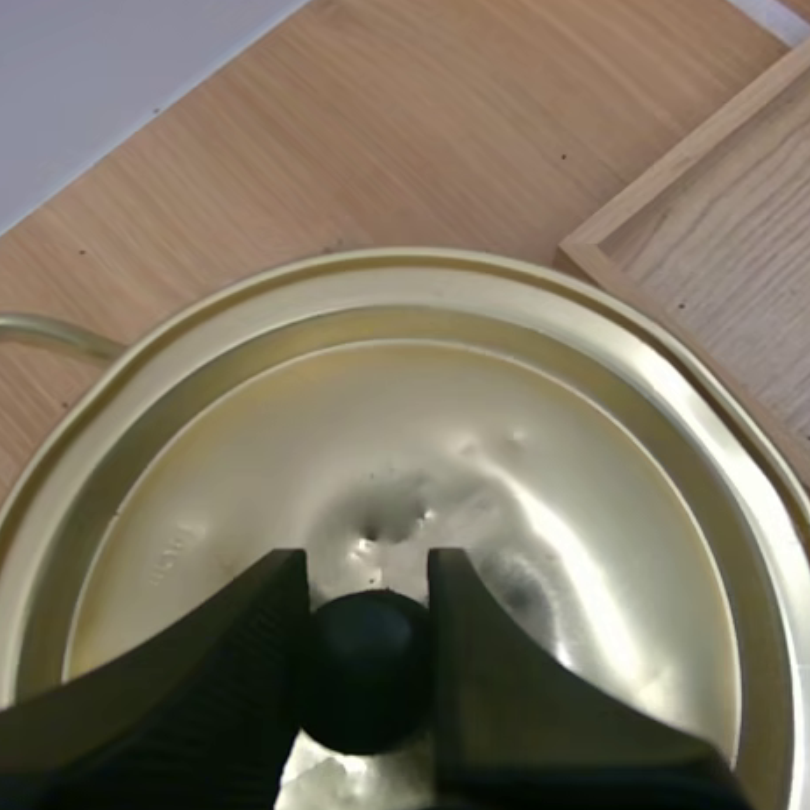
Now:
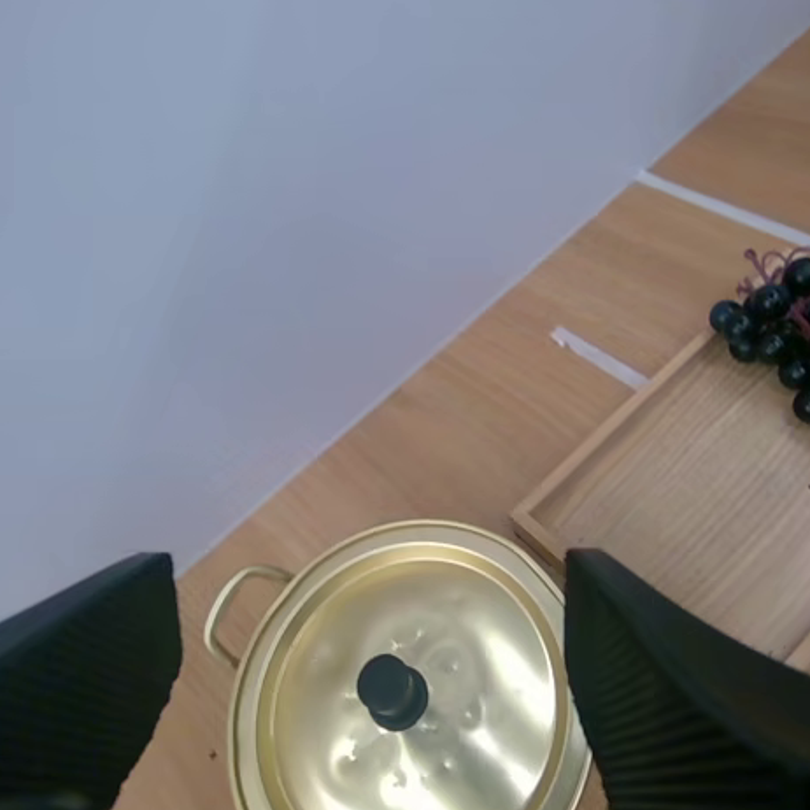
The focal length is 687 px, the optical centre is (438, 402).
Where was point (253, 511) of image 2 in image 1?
[39, 202]
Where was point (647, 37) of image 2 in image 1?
out of view
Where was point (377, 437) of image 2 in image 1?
[288, 80]
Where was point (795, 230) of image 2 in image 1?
out of view
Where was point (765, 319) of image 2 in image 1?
out of view
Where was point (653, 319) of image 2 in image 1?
out of view
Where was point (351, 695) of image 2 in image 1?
hidden
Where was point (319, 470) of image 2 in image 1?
[173, 135]
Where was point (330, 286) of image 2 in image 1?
out of view
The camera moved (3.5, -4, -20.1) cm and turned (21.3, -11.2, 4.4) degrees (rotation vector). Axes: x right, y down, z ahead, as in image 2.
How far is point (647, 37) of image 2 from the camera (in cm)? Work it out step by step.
Match in image 1: out of view, so can't triangulate
Depth by eye ≈ 48.2 cm
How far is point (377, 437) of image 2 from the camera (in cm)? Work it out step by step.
Match in image 1: (288, 80)
Lens distortion: small
Corrected for the turn = (288, 80) rotated by (-21.3, 11.2, -4.4) degrees = (421, 366)
Parallax in y = 366 - 437 = -71 px
Pixels from centre = 366 - 402 = -36 px
Depth = (focal length · move down - pixels from centre · move ahead) / parallax = (687 · (-4) - (-36) · (-20.1)) / (-71) = (-2748 - 723.6) / (-71) = -3471.6 / (-71) = 48.9 cm
